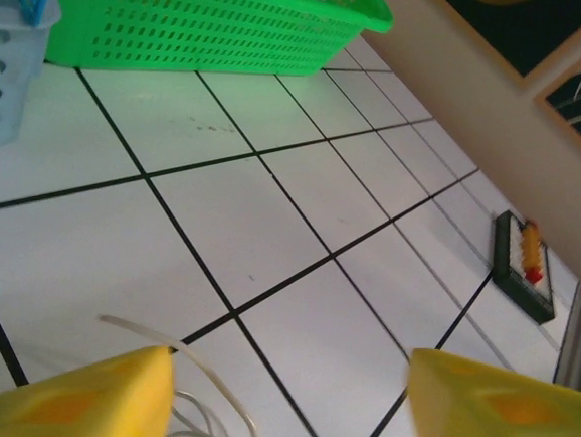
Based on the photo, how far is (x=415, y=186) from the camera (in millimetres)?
436

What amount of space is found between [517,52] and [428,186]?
296mm

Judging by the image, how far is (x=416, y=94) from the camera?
2.228ft

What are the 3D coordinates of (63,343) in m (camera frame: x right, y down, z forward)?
(-0.097, 0.053, 0.166)

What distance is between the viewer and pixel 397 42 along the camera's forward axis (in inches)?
26.74

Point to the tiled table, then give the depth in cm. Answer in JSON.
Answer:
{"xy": [295, 210], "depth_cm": 30.0}

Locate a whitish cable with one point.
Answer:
(219, 387)

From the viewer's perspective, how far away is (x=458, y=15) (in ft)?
2.020

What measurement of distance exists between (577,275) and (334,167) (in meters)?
0.468

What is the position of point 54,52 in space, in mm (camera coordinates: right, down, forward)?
(-144, -101, 239)

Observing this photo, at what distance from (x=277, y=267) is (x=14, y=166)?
15.6 cm

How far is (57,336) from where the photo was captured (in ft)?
0.544

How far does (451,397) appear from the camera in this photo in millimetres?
72

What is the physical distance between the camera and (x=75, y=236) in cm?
19.6

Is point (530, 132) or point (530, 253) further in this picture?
point (530, 132)

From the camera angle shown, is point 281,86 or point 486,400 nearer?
point 486,400

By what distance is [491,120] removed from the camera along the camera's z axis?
62.0 centimetres

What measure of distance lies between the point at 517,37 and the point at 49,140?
0.623 metres
